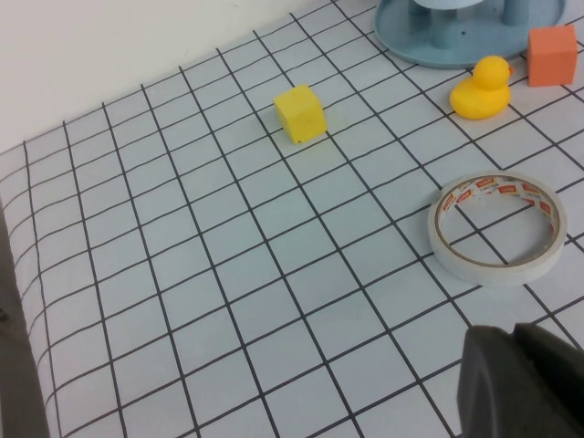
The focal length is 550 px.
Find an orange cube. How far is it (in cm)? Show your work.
Position in the image: (552, 55)
Edges: (552, 26), (552, 85)
Size in the image = 85 - 26 = 59 px
True size ≈ 4.9 cm
Depth = focal length · true size / size in the image = 550 · 4.9 / 59 = 45.7 cm
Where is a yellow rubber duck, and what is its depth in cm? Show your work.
Position in the image: (480, 88)
Edges: (470, 77), (503, 109)
Size in the image = √((503 - 470)² + (109 - 77)²) = 46 px
True size ≈ 3.8 cm
Depth = focal length · true size / size in the image = 550 · 3.8 / 46 = 45.4 cm
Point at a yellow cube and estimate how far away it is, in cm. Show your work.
Position in the image: (299, 112)
Edges: (290, 90), (312, 138)
Size in the image = √((312 - 290)² + (138 - 90)²) = 53 px
True size ≈ 4.8 cm
Depth = focal length · true size / size in the image = 550 · 4.8 / 53 = 49.8 cm
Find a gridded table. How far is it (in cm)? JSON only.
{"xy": [182, 275], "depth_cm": 45.1}
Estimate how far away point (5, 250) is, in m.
0.625
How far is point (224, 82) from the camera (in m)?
0.599
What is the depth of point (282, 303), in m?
0.412
